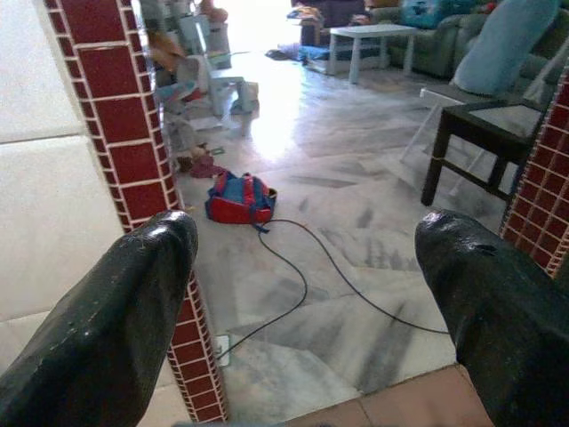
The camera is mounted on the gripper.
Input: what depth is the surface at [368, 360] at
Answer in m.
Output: 0.946 meters
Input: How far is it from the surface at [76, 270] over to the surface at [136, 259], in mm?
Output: 464 millimeters
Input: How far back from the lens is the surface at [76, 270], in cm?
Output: 46.3 centimeters
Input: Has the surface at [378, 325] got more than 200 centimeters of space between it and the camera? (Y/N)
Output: N
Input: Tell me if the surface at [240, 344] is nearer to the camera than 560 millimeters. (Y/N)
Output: N
